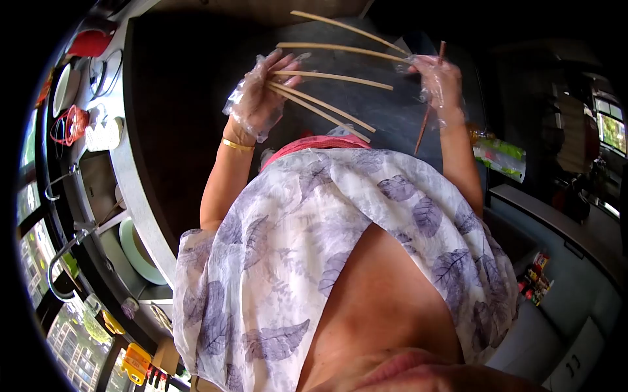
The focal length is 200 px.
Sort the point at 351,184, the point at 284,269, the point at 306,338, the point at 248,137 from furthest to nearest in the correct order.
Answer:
the point at 248,137 → the point at 351,184 → the point at 284,269 → the point at 306,338

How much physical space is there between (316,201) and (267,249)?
0.205 feet

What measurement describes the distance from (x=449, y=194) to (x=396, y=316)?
0.161 m

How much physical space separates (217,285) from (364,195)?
164 mm

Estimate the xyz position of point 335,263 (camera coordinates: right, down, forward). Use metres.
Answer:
(0.006, 0.039, 0.143)

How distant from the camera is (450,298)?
5.25 inches

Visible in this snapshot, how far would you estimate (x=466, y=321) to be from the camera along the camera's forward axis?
128 mm

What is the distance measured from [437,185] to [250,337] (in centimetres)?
24.6

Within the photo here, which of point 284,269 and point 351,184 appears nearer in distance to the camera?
point 284,269

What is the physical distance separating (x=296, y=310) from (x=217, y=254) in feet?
0.370

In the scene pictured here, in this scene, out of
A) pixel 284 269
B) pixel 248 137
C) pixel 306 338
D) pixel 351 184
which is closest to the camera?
pixel 306 338

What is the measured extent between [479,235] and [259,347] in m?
0.240

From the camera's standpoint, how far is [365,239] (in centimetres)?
16.3

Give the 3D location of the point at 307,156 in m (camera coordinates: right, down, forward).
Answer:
(-0.022, -0.059, 0.221)

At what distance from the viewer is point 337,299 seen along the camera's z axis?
13.2 cm

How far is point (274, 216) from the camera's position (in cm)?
18.1

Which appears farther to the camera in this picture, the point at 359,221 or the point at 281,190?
the point at 281,190

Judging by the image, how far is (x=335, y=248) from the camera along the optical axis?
15.1cm

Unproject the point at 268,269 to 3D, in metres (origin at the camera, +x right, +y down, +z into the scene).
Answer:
(-0.045, 0.046, 0.146)

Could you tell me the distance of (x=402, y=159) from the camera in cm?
22.7

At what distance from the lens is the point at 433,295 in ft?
0.463

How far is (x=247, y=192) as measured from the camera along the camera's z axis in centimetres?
21.0
